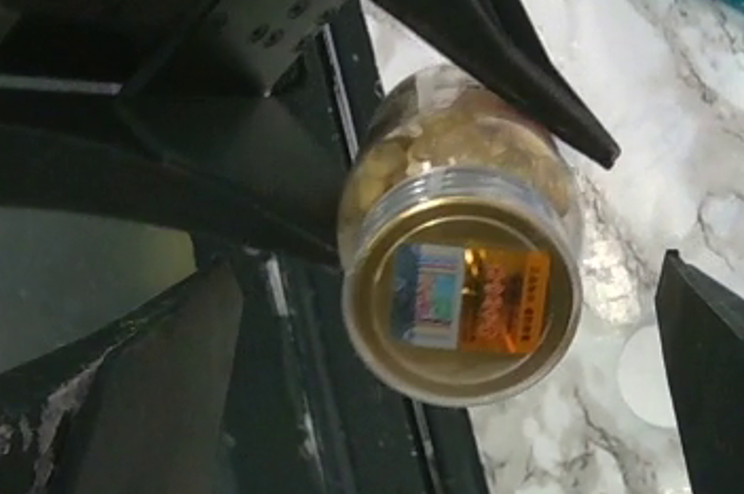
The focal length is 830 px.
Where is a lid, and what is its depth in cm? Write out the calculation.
Pixel: (421, 345)
Edge pixels: (345, 299), (580, 299)
Size in pixels = 580 - 345 = 235 px
Actual size ≈ 3.8 cm
Depth = focal length * actual size / size in pixels = 830 * 3.8 / 235 = 13.4 cm
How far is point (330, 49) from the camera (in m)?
0.515
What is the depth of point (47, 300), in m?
0.585
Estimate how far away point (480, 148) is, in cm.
15.3
